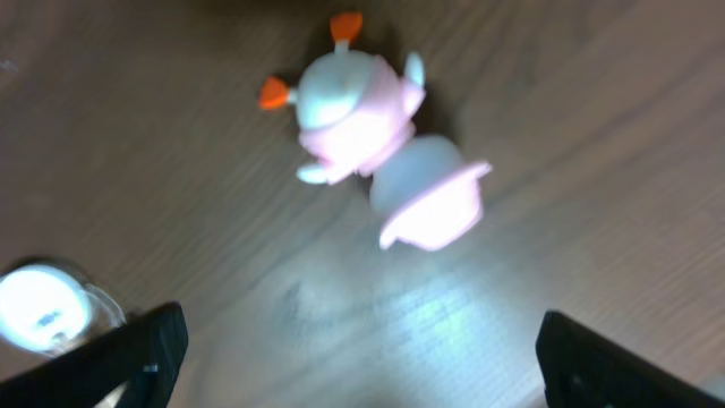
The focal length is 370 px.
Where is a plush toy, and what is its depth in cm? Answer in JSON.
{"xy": [356, 101], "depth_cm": 15.6}
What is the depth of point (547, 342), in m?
0.090
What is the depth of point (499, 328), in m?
0.240
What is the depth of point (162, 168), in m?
0.199
